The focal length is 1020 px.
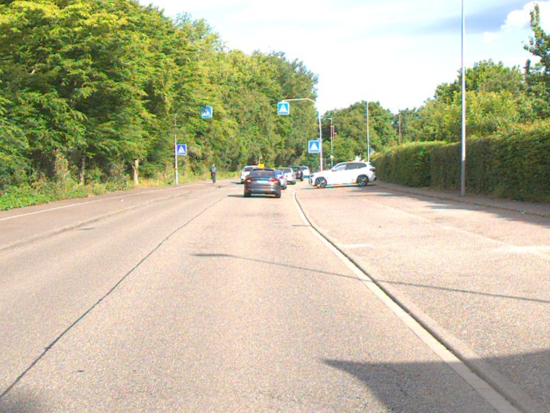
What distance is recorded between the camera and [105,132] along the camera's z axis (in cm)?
5690

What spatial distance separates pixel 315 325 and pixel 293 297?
198cm

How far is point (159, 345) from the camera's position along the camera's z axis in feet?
29.7

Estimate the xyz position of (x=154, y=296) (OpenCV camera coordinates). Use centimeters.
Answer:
(-147, 104, 1234)

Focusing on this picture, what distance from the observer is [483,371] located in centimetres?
795

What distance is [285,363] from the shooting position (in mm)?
8231

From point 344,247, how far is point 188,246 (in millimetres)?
3125

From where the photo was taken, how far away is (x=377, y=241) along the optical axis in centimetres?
2029

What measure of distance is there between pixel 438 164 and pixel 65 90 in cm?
1964

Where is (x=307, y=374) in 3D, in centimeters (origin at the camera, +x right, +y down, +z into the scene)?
(25, 122, 778)

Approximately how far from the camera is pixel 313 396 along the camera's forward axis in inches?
280

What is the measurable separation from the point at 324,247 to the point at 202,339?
1034 centimetres

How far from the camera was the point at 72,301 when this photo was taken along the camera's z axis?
40.0 ft

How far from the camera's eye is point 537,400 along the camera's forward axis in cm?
698

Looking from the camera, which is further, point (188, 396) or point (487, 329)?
point (487, 329)

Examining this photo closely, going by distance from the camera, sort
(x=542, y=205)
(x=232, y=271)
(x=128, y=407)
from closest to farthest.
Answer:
(x=128, y=407) < (x=232, y=271) < (x=542, y=205)

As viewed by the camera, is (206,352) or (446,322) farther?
(446,322)

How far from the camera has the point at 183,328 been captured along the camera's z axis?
1008cm

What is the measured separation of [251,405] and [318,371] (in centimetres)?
119

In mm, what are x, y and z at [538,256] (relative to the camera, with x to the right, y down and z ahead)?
(4022, 732, 15712)

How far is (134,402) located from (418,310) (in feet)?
15.8

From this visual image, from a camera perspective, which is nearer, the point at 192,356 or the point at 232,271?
the point at 192,356

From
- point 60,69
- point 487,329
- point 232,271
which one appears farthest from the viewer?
point 60,69
